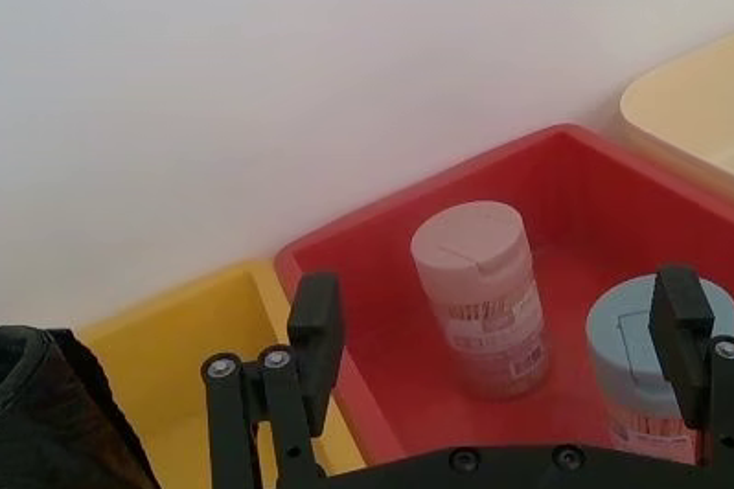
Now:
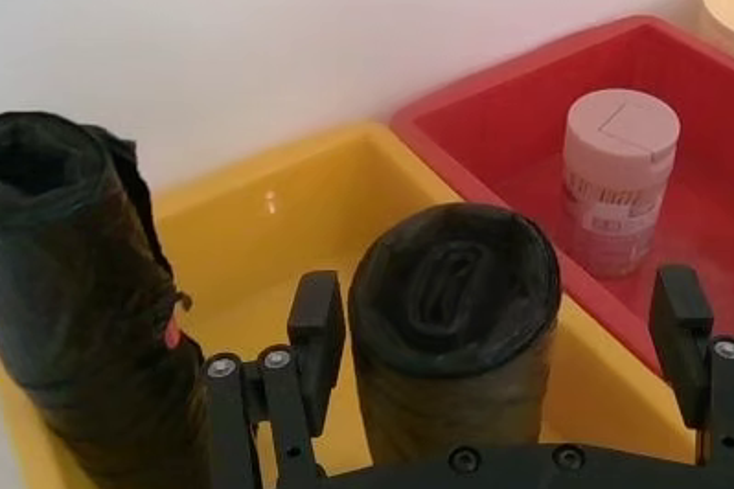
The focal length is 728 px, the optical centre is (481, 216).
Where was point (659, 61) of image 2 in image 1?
[575, 167]
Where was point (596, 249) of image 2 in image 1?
[471, 370]
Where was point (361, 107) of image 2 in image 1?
[259, 247]
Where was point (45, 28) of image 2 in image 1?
out of view
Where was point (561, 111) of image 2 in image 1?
hidden
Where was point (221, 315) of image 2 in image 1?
hidden
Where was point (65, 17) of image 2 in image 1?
out of view
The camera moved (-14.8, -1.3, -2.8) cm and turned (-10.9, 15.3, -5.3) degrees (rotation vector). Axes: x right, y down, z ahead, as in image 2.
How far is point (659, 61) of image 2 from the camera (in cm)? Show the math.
In image 1: (575, 167)
Lens distortion: small
Without the rotation = (575, 167) rotated by (10.9, -15.3, 5.3) degrees = (390, 24)
Parallax in x = 390 - 659 = -269 px
Pixels from centre = 390 - 481 = -91 px
Depth = (focal length × move right - pixels from centre × move ahead) / parallax = (728 × (-14.8) - (-91) × (-2.8)) / (-269) = (-10774.4 - 254.8) / (-269) = -11029.2 / (-269) = 41.0 cm
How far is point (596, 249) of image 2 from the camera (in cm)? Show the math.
In image 1: (471, 370)
Lens distortion: small
Without the rotation = (471, 370) rotated by (10.9, -15.3, 5.3) degrees = (265, 221)
Parallax in x = 265 - 596 = -331 px
Pixels from centre = 265 - 481 = -216 px
Depth = (focal length × move right - pixels from centre × move ahead) / parallax = (728 × (-14.8) - (-216) × (-2.8)) / (-331) = (-10774.4 - 604.8) / (-331) = -11379.2 / (-331) = 34.4 cm
